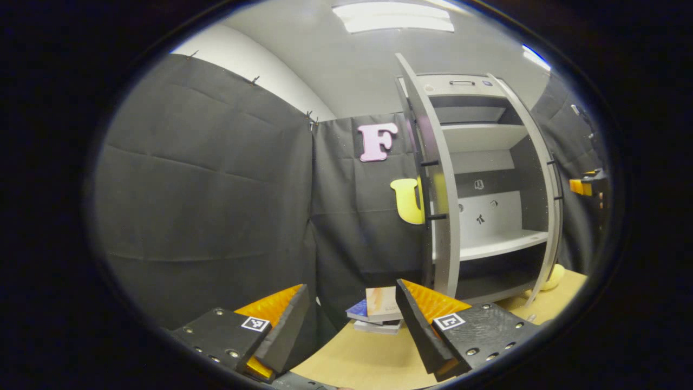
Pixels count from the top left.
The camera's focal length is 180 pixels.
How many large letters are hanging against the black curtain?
Two letters

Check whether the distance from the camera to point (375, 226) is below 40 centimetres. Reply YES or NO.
NO.

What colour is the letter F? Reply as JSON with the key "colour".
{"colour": "pink"}

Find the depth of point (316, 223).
Maybe 107.9 centimetres.

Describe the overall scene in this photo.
A wide-angle view shows two gripper fingers with orange and black parts reaching over a light tan surface. A small stack of book-like items sits ahead, and a grey cabinet with open doors and shelves stands to the right. Black curtains hang behind, decorated with large letters.

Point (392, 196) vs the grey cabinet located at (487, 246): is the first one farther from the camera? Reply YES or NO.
YES.

